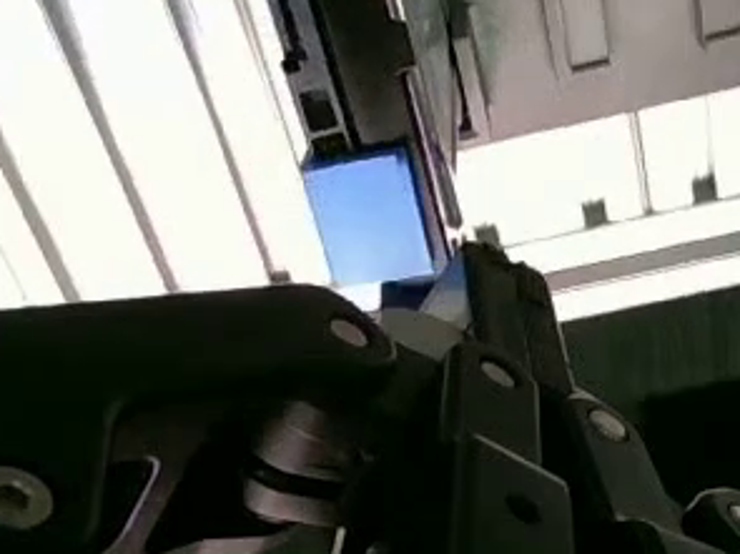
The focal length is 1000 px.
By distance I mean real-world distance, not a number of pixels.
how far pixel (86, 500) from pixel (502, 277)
8.9 centimetres

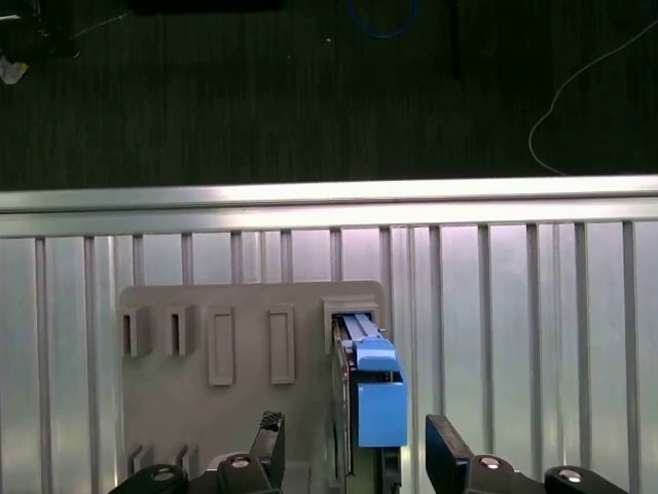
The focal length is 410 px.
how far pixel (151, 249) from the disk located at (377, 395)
23.3 centimetres

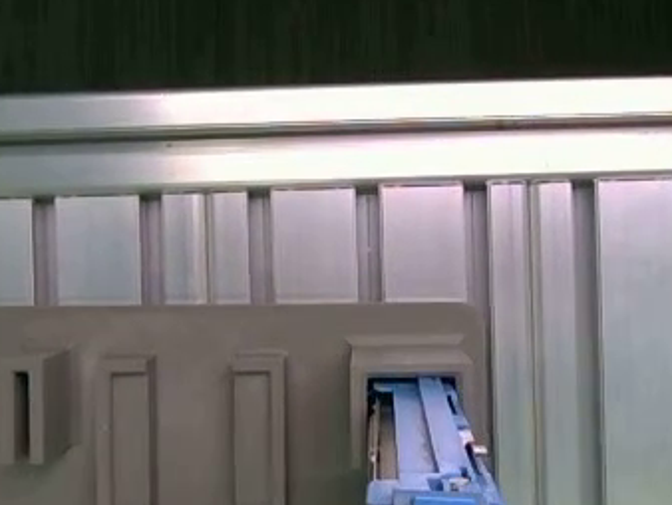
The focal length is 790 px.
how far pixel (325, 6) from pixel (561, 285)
87.1 centimetres

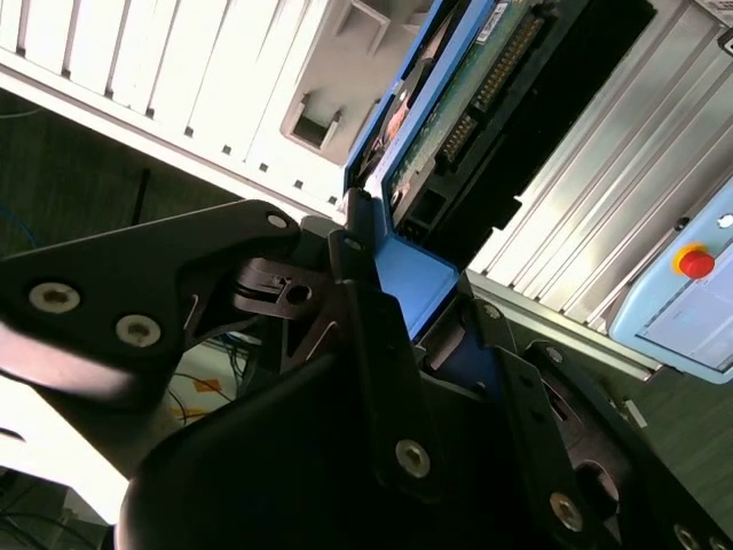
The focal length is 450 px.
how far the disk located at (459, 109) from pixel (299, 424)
9.7 centimetres

